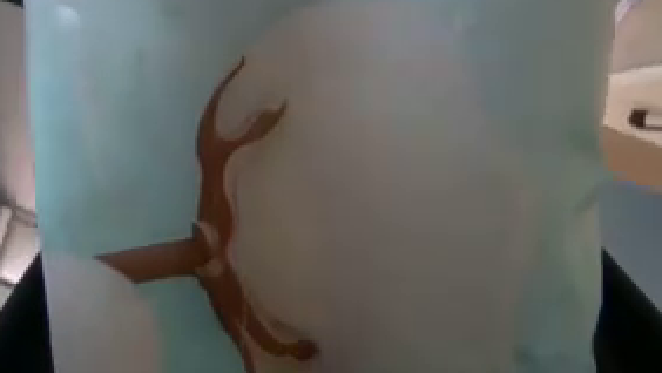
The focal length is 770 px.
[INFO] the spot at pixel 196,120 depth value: 0.079 m.
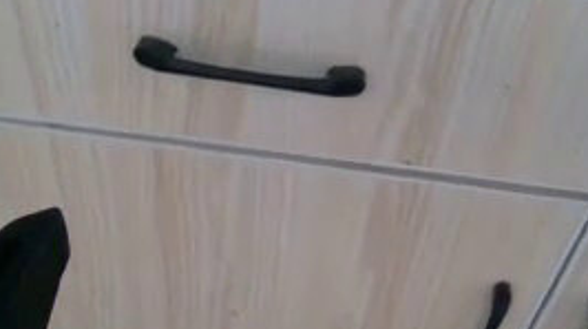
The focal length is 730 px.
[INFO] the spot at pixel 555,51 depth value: 0.385 m.
